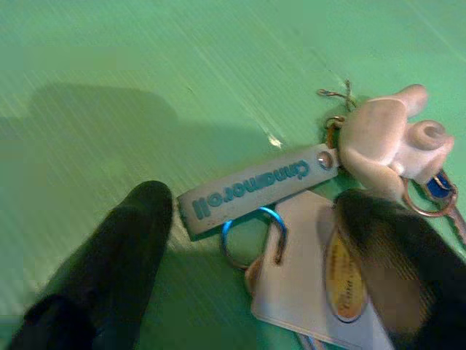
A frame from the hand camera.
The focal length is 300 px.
Camera distance of the white figurine?
(a) 10.9 cm
(b) 7.6 cm
(c) 5.3 cm
(d) 15.5 cm
a
What's the end-to-end length of the grey lettered strap?
(a) 4.1 cm
(b) 6.5 cm
b
What's the range from the camera to the white tag?
(a) 6.9 cm
(b) 9.7 cm
b
Measured side to side, is the white figurine larger than 2 cm?
(a) No
(b) Yes
b
